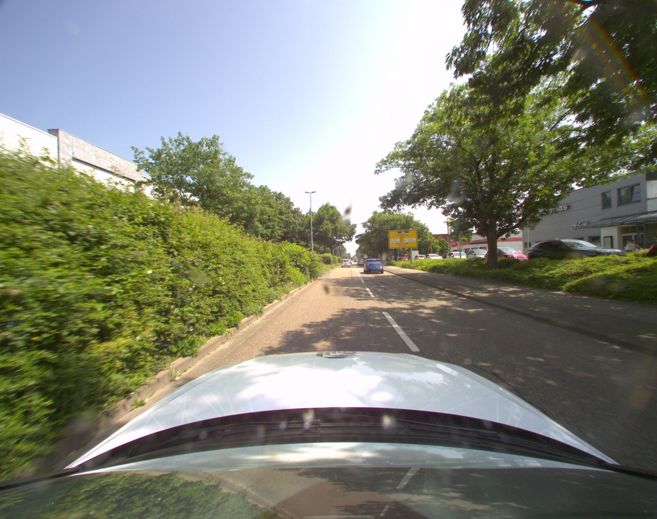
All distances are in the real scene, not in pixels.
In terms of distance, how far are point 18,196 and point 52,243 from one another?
48cm

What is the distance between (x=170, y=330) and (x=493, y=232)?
671 inches

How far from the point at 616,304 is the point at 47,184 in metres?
11.3

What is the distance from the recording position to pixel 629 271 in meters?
7.91

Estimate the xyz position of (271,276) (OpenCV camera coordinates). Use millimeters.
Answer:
(-2330, 685, 9342)

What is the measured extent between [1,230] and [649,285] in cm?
1197

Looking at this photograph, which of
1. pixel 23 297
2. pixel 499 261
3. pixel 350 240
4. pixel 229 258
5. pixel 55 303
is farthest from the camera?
pixel 350 240

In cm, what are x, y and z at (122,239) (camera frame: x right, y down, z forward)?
(-247, -21, 287)

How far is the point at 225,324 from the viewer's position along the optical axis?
195 inches

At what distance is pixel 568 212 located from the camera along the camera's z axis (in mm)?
28577

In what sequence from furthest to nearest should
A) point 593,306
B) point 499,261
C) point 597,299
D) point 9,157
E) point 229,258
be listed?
point 499,261, point 597,299, point 593,306, point 229,258, point 9,157

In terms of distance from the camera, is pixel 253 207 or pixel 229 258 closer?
pixel 229 258

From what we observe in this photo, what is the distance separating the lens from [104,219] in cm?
289

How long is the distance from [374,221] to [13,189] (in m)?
47.3

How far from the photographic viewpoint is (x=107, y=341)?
2470 millimetres

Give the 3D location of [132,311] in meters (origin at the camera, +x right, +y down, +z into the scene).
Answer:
(-2.22, 0.58, 2.72)

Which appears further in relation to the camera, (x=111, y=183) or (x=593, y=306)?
(x=593, y=306)

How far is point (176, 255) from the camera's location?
3.81m

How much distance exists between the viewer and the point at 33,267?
2019mm

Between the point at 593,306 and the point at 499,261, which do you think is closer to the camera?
the point at 593,306

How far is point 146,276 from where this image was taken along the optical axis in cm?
300

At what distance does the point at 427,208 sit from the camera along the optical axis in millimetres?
22345

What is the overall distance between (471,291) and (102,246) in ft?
37.4
